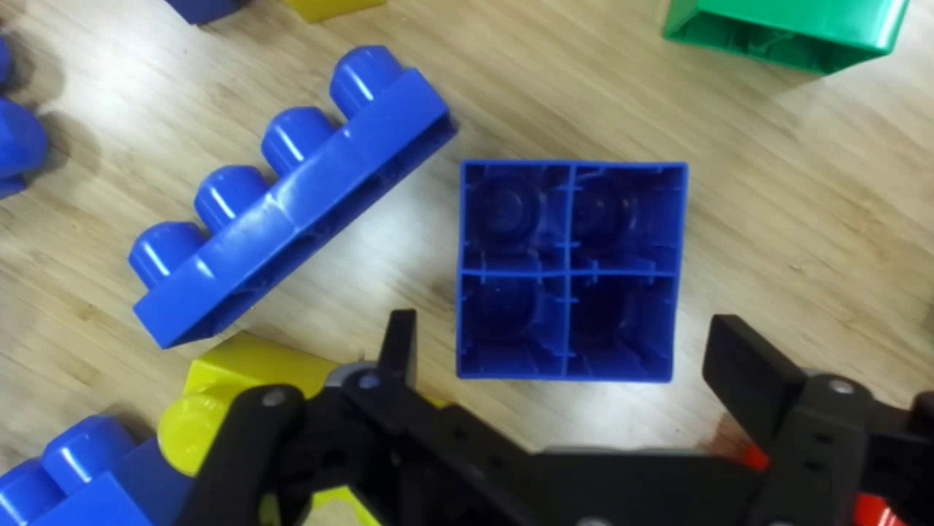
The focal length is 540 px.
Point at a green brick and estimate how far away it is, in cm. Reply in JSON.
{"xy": [815, 35], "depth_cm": 16.7}
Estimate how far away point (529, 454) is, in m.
0.087
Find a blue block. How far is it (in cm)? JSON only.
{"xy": [569, 264], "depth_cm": 15.0}
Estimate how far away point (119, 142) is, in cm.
20.9
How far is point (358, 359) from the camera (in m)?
0.218
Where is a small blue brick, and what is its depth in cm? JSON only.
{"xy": [102, 481], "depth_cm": 19.7}
